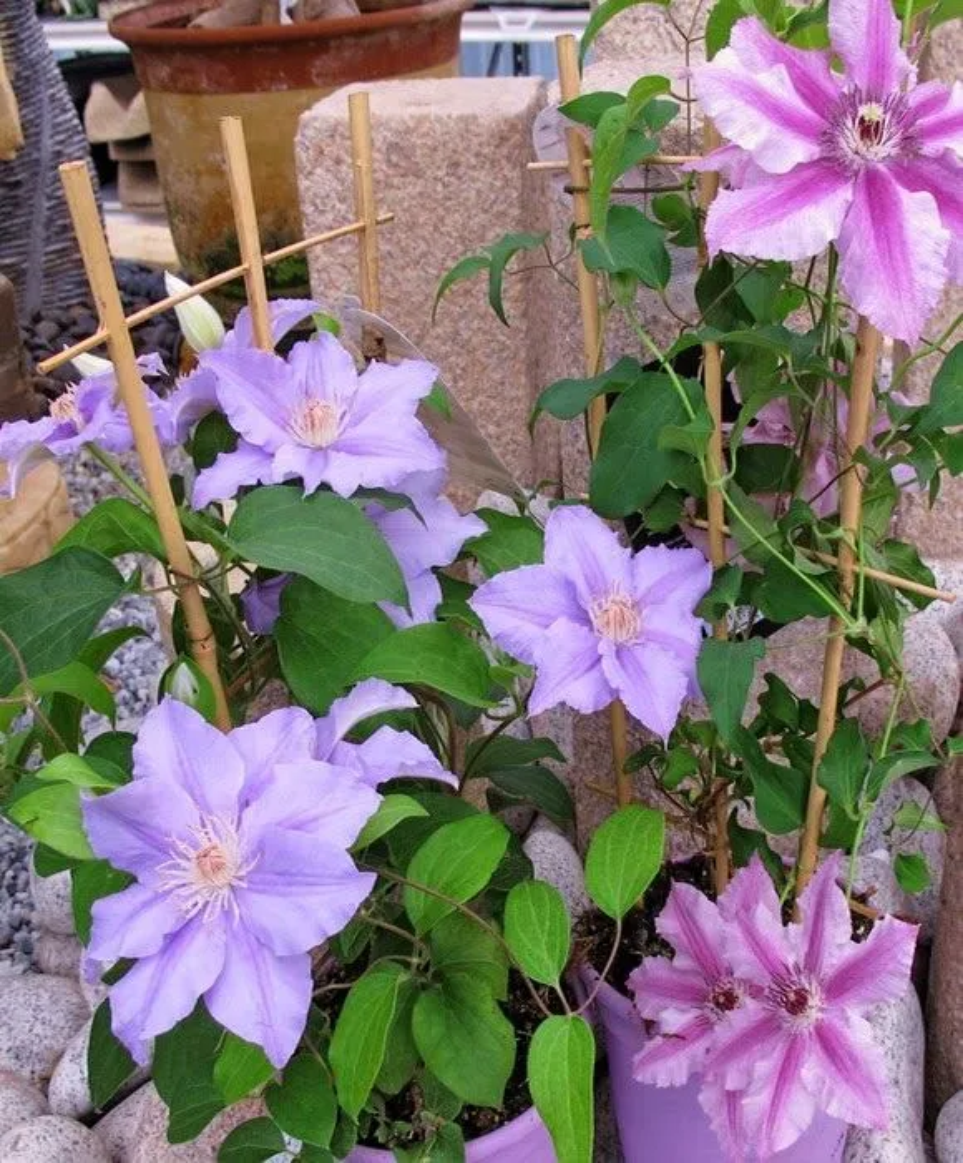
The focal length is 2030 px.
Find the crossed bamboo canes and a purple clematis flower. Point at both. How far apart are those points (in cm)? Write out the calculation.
Crossed bamboo canes: pixel (258, 321), depth ≈ 97.2 cm
Purple clematis flower: pixel (226, 874), depth ≈ 83.7 cm
Gap in the image plane ≈ 24.5 cm
Depth gap = 97.2 - 83.7 = 13.5 cm
Total distance = √(gap in the image plane² + depth gap²) = √(24.5² + 13.5²) = 28.0 cm
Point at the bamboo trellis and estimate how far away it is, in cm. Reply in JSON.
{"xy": [719, 461], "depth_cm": 92.7}
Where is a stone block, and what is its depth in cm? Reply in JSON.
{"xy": [435, 228], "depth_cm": 149.0}
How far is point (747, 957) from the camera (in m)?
0.943
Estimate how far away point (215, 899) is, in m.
0.837
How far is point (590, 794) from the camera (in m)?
1.289
